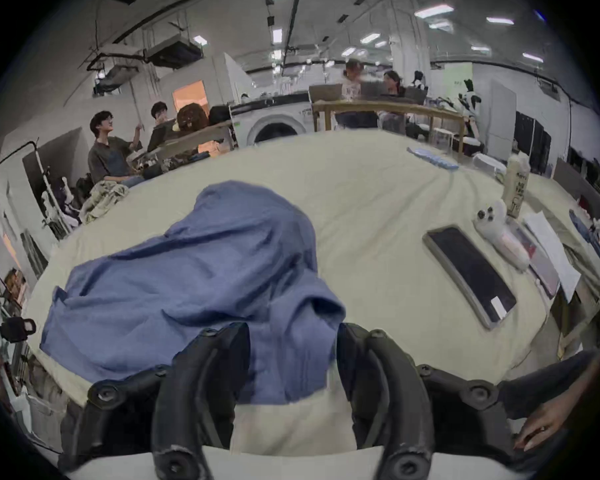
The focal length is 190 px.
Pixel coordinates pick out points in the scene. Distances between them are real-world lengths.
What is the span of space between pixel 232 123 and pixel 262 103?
0.257 metres

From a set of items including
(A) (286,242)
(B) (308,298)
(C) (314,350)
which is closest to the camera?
(C) (314,350)

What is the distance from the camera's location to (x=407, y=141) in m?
0.671

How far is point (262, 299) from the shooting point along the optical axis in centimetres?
17.2

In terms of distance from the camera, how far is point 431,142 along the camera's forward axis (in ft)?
6.193

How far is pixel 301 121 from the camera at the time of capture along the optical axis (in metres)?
1.209

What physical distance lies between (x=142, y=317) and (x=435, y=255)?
1.213 ft

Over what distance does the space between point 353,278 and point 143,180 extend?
176.8cm

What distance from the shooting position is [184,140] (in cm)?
116.8

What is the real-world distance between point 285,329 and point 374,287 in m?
0.100

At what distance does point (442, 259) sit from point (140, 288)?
411 millimetres

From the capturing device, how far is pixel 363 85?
4.251 feet

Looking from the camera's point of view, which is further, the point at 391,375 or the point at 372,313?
the point at 372,313

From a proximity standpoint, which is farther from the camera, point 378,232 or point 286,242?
point 378,232

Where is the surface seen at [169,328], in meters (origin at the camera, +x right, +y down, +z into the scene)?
(-0.136, 0.093, 0.152)

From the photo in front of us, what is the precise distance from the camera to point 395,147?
579 millimetres

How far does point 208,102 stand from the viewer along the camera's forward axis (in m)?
4.390

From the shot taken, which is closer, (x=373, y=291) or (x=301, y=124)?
(x=373, y=291)

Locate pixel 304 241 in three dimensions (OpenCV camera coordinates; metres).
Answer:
(0.005, 0.002, 0.218)

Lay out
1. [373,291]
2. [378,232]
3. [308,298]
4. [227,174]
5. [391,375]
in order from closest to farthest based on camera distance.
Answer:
[391,375] → [308,298] → [373,291] → [378,232] → [227,174]

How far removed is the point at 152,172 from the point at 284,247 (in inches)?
78.87

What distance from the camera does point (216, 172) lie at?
0.582 meters

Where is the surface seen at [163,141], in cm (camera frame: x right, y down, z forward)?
(-121.5, -89.7, 125.3)
